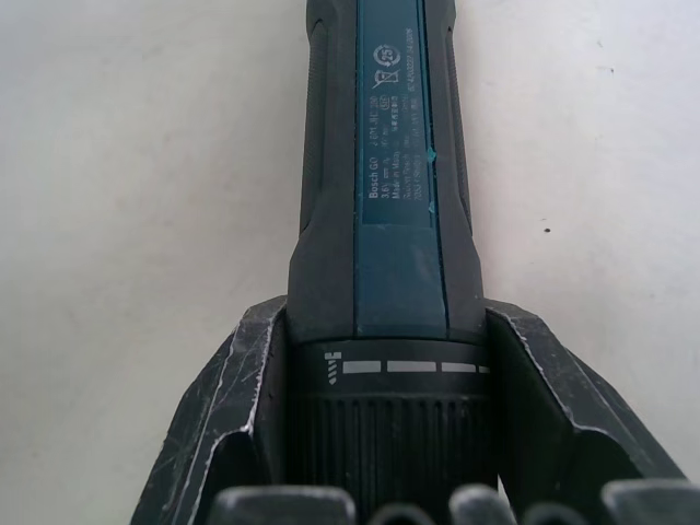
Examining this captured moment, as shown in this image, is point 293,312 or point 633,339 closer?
point 293,312

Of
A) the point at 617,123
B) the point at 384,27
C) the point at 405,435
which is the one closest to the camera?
the point at 405,435

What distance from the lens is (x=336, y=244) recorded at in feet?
0.26

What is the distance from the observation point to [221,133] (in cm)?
12.3

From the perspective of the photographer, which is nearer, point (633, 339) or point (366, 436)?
point (366, 436)

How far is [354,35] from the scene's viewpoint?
93mm

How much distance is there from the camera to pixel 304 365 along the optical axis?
0.07 m

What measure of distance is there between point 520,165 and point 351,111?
0.05 m

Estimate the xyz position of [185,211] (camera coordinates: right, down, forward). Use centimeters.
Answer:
(-4.5, -1.3, 11.5)

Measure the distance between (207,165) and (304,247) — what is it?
55mm

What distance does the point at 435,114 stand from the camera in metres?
0.09

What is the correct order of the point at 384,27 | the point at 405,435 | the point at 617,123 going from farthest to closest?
the point at 617,123
the point at 384,27
the point at 405,435

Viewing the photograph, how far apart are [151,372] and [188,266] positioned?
0.089 ft

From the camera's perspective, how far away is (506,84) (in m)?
0.12

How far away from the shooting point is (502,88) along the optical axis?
0.408 feet

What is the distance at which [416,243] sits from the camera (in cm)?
7.7

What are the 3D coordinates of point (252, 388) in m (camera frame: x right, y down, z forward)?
(-0.015, 0.019, 0.062)

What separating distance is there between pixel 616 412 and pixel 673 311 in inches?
2.26

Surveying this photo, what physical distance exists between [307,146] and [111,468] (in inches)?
3.27

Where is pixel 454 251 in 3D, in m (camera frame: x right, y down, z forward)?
(0.018, -0.001, 0.079)

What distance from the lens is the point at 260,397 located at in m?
0.06

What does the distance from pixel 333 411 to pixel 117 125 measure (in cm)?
10.8
